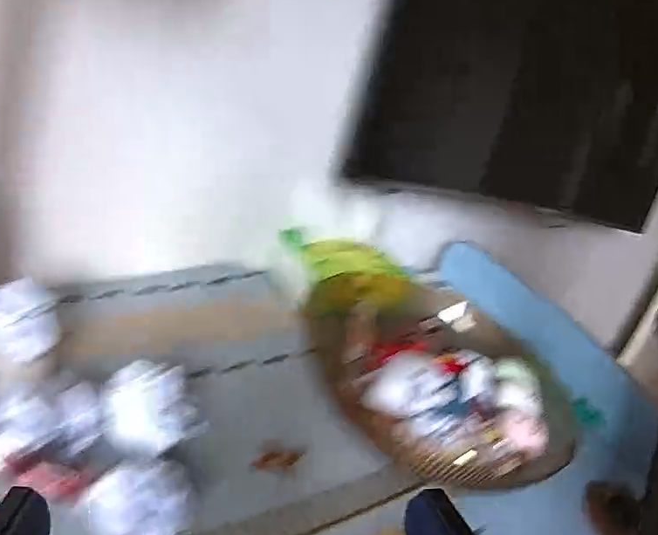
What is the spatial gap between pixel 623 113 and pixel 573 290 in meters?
0.575

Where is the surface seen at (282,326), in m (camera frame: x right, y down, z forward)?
(-0.045, 0.057, 0.518)

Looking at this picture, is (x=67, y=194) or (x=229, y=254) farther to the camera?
(x=229, y=254)

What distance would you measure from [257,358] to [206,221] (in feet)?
0.500

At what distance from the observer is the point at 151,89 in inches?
16.50

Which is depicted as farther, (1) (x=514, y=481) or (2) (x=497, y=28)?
(2) (x=497, y=28)

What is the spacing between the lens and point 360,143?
0.452m

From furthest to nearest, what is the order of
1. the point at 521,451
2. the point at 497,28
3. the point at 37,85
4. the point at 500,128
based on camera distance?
the point at 500,128
the point at 497,28
the point at 521,451
the point at 37,85

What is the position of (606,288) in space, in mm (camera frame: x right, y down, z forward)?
(789, 29, 1372)

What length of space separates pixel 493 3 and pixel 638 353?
172.8 cm

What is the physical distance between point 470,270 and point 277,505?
473 millimetres

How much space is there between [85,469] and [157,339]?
0.167 meters

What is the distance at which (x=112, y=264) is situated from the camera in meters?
0.483

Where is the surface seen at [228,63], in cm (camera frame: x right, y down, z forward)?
(-8.1, -18.3, 44.8)

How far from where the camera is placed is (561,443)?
0.402 metres

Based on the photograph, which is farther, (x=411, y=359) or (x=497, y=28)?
(x=497, y=28)

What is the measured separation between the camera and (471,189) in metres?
0.577

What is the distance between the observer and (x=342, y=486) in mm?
364

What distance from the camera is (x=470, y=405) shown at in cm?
37.2

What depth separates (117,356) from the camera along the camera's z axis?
40.5cm

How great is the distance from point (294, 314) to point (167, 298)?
0.420 feet

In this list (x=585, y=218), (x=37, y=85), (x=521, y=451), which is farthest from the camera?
(x=585, y=218)

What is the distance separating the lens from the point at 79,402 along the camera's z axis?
11.95 inches
